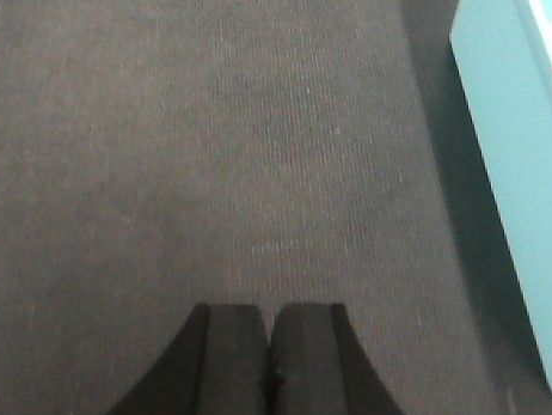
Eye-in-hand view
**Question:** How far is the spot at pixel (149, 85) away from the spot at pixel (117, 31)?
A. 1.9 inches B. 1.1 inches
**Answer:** A

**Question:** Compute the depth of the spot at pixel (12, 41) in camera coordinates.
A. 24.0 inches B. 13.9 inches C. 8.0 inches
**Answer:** B

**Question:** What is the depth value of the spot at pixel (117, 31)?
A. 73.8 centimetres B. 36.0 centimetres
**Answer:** B

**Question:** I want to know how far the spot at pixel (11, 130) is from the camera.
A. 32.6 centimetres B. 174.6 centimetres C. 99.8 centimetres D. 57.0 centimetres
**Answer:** A

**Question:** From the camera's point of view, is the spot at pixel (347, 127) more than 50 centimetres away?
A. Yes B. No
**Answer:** B

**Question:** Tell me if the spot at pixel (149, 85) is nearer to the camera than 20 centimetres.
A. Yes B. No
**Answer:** B

